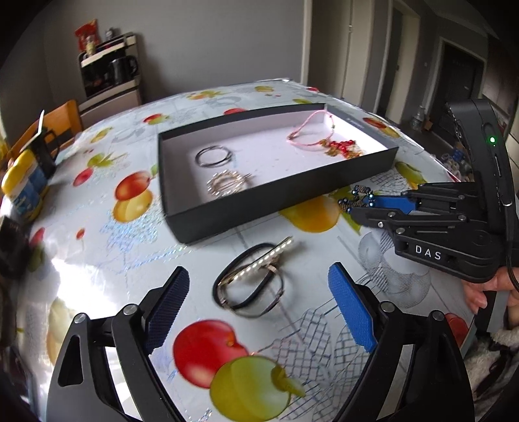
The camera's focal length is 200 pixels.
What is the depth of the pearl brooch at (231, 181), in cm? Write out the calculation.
Physical size: about 5.3 cm
Opposite edges: (207, 189), (251, 175)
Size in the image = sqrt((251 - 207)^2 + (189 - 175)^2) = 46 px
Depth = focal length * physical size / size in the image = 200 * 5.3 / 46 = 23.0 cm
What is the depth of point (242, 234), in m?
0.179
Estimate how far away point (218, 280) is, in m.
0.147
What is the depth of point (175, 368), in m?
0.100
